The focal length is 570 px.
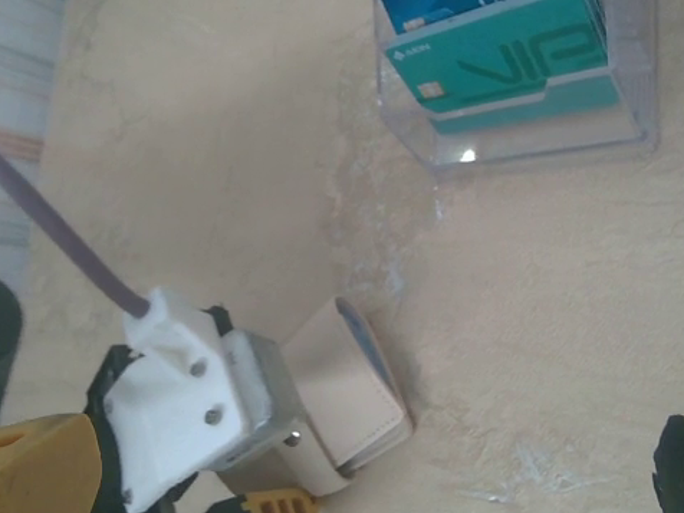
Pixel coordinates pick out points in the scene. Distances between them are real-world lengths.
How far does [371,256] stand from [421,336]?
0.054 meters

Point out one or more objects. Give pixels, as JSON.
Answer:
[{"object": "clear stand", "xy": [630, 111]}]

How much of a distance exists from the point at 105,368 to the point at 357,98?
0.196 meters

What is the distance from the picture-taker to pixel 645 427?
0.663ft

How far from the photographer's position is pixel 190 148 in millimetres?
450

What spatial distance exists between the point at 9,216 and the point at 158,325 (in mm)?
607

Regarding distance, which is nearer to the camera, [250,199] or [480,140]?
[480,140]

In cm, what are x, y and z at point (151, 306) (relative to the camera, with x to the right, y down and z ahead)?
(-7.1, 1.9, 21.7)

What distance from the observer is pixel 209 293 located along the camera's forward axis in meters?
0.405

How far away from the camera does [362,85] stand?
1.076 ft

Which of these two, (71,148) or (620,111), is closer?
(620,111)

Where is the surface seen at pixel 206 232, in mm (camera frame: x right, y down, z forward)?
(-99, -18, 419)

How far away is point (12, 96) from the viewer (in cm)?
71.6

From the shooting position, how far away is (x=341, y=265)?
32.0 centimetres

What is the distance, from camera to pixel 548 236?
23.7cm

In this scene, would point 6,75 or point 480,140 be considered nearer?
point 480,140

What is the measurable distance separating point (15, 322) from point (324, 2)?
10.88 inches

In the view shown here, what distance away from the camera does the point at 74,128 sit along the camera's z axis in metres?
0.624
